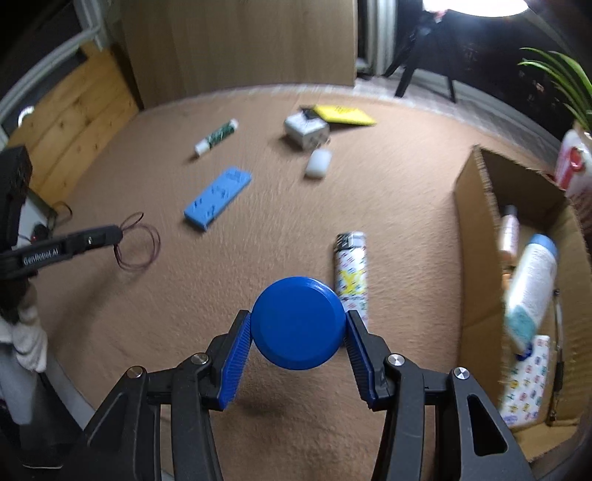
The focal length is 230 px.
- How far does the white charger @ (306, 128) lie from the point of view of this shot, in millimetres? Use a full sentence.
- The white charger @ (306, 128) has a depth from the camera of 231 millimetres.
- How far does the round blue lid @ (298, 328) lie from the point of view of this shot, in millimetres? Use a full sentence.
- The round blue lid @ (298, 328) has a depth from the camera of 110 millimetres.
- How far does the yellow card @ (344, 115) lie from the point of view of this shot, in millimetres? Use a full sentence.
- The yellow card @ (344, 115) has a depth from the camera of 260 millimetres.
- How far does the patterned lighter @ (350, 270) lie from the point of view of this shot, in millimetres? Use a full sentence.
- The patterned lighter @ (350, 270) has a depth from the camera of 168 millimetres.
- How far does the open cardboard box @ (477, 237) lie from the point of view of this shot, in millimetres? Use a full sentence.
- The open cardboard box @ (477, 237) has a depth from the camera of 139 millimetres.
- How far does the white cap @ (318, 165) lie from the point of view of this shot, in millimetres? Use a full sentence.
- The white cap @ (318, 165) has a depth from the camera of 219 millimetres.
